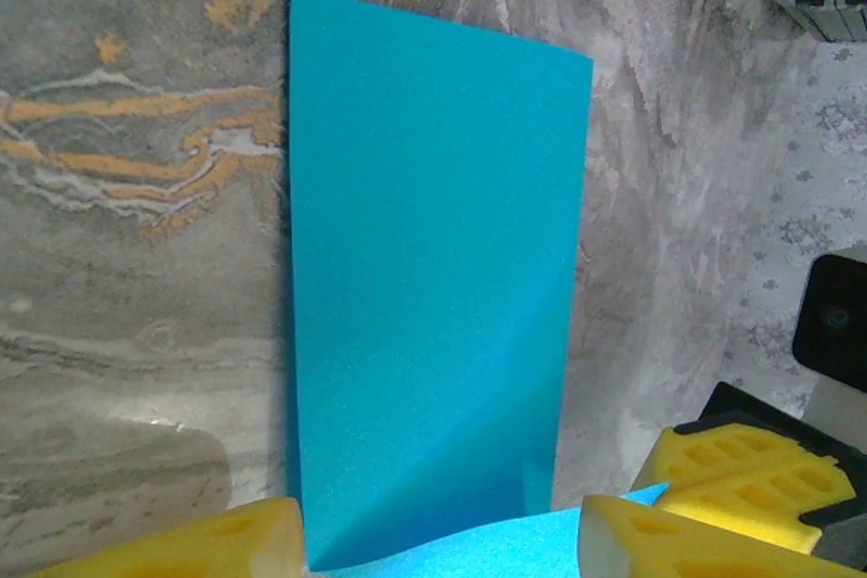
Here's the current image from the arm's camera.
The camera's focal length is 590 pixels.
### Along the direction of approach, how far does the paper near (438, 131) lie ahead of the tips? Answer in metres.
0.040 metres more.

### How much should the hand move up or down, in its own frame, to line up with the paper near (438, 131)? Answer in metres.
Move the gripper 0.055 metres up.

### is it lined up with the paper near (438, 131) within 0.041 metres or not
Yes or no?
No

